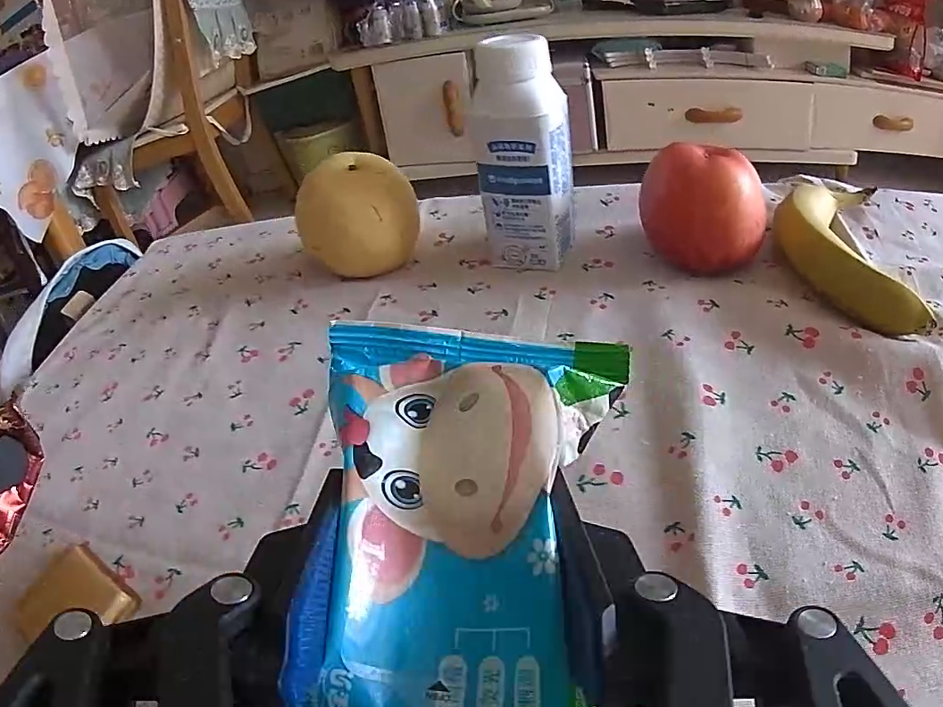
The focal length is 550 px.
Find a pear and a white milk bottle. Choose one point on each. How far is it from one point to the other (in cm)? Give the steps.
Pear: pixel (358, 215), depth: about 32.0 cm
White milk bottle: pixel (523, 157), depth: about 27.9 cm
Difference in the image plane: about 9.6 cm
Depth difference = 32.0 - 27.9 = 4.1 cm
Total distance = sqrt(difference in the image plane^2 + depth difference^2) = sqrt(9.6^2 + 4.1^2) = 10.4 cm
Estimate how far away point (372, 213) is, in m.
0.320
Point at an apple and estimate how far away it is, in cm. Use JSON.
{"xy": [702, 206], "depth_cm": 26.5}
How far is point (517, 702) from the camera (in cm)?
7.5
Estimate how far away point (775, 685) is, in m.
0.059
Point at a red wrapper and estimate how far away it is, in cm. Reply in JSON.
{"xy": [1, 514], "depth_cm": 14.0}
